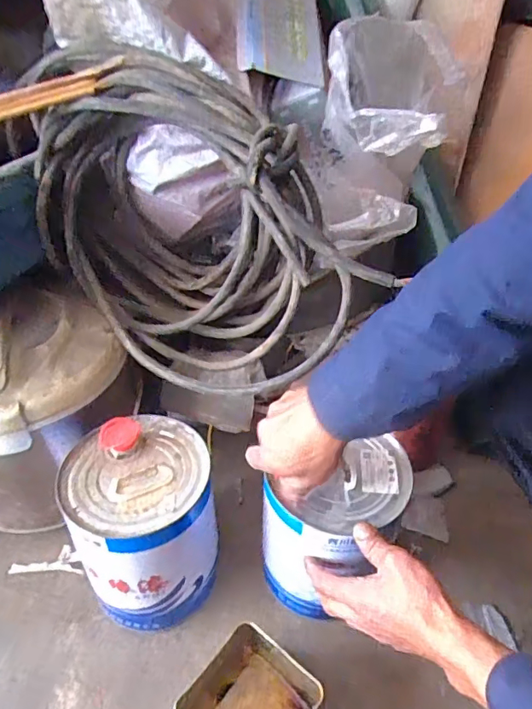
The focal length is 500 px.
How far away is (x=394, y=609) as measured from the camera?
43.6cm

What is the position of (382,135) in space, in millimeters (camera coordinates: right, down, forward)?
(133, -250, 573)

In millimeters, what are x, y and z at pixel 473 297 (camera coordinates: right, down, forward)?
(128, -35, 310)

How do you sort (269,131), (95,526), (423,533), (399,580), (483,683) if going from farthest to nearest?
(423,533) > (269,131) > (95,526) > (399,580) > (483,683)

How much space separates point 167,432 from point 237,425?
6.91 inches

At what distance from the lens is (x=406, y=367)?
0.354 meters

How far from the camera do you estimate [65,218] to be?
701 millimetres

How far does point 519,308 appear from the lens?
0.995 feet

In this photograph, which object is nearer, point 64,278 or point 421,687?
point 421,687

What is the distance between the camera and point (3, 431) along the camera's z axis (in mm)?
572

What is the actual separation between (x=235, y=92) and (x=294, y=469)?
1.559 feet

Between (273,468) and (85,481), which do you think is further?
(85,481)

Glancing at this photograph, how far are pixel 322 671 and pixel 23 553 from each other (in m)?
0.437

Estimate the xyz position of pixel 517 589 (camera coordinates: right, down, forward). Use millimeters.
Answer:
(343, 321, 686)

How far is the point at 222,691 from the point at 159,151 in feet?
2.229

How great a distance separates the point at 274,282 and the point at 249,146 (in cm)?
17.4

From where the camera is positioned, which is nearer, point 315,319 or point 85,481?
point 85,481

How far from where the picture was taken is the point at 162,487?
0.546 meters

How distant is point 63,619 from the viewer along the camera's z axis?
64.1 cm

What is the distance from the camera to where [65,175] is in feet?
2.291

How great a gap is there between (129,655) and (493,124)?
95.3 cm

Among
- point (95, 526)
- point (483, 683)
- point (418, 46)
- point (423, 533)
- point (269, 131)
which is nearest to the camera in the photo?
point (483, 683)

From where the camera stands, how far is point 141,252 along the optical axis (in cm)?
78.2
